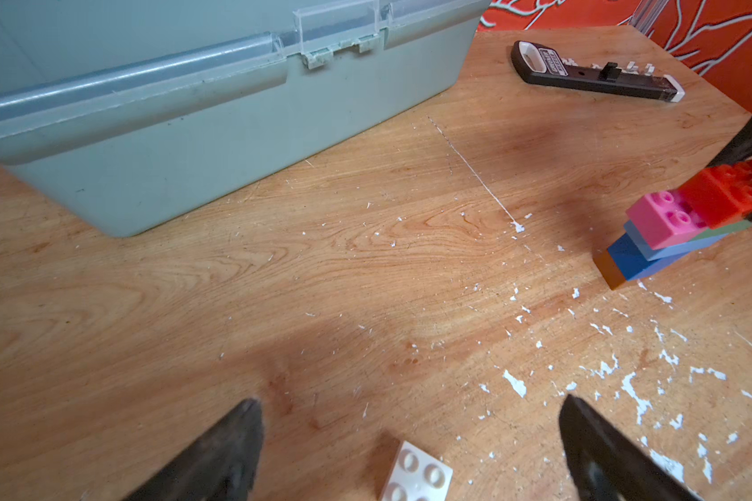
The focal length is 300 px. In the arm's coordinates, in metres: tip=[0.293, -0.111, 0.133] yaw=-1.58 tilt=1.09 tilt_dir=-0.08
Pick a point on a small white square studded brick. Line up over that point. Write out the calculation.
Small white square studded brick: at (419, 480)
Where the gripper would land: (382, 440)
Error right in the image ~ 0.020 m
Error up in the image ~ -0.019 m
Image right, in the arm's axes = (cos(yaw), sin(yaw)) = (cos(-1.58), sin(-1.58)) = (-0.009, -1.000)
Image up, in the arm's axes = (-sin(yaw), cos(yaw)) = (1.000, -0.009)
Move = error right * image right + error up * image up = 0.020 * (-0.009, -1.000) + (-0.019) * (1.000, -0.009) = (-0.019, -0.020) m
Target = tip + move = (0.293, -0.111) + (-0.019, -0.020) = (0.274, -0.131) m
Distance to move = sqrt((-0.019)**2 + (-0.020)**2) = 0.028 m
Lined up to begin with (within 0.02 m)? 0.028 >= 0.02, so no
